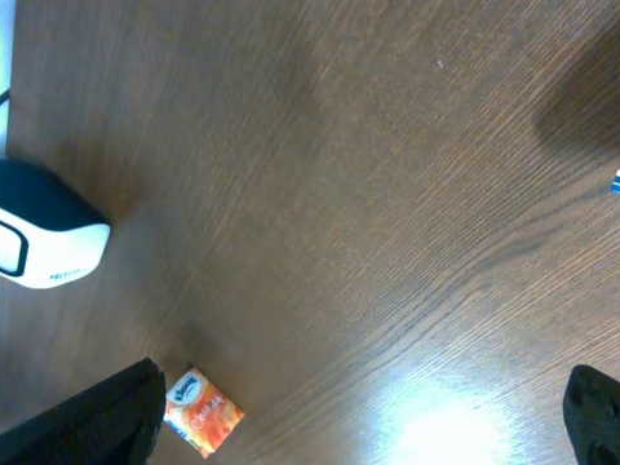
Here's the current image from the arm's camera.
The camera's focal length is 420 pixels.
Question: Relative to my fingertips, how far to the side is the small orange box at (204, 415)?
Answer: Estimate: 16.5 centimetres to the left.

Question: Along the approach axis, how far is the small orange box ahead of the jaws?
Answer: Roughly 24.0 centimetres.

